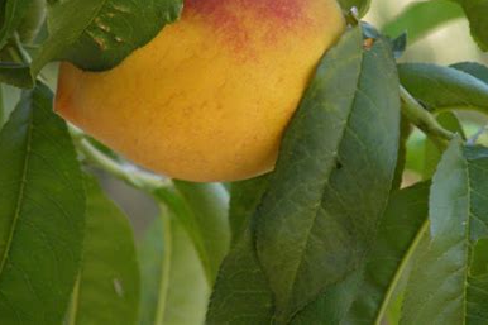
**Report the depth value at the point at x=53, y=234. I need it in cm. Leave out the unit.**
47.7

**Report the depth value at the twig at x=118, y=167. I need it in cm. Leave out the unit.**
59.2

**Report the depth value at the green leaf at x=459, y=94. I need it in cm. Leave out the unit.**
50.7

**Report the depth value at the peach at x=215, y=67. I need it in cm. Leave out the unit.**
42.9

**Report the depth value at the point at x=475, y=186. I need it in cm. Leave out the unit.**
46.1

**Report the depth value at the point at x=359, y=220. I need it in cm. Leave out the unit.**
43.0

